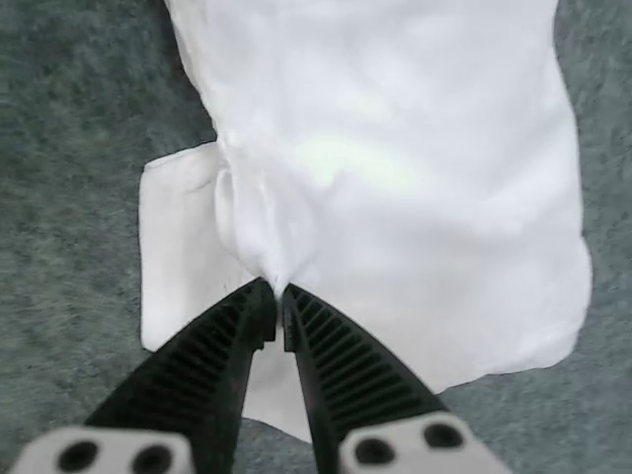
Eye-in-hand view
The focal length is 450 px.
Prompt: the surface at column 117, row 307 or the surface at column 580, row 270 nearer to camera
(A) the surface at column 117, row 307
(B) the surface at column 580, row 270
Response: A

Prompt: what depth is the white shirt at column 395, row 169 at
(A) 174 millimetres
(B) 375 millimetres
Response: A

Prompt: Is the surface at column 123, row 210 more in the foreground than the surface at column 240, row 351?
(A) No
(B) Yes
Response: A

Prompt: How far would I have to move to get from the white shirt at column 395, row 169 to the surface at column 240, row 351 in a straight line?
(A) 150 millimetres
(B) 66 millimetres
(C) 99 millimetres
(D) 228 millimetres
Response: C

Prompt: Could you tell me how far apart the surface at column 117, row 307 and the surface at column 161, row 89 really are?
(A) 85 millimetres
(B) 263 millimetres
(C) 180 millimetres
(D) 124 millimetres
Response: A

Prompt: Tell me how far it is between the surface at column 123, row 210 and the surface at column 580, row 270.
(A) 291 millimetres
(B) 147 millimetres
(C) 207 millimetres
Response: C

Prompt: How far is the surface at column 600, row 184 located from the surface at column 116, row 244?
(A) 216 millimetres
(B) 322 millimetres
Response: A

